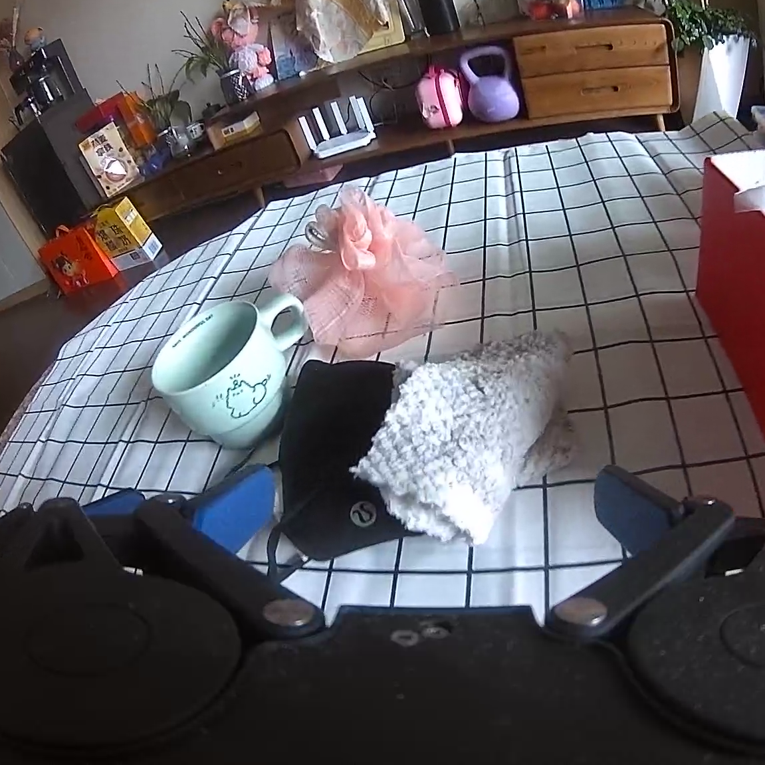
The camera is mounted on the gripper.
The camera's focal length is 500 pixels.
Tell me if the white fluffy cloth seen at (474,424) would slide into a 20 cm opening without touching the sides.
Yep.
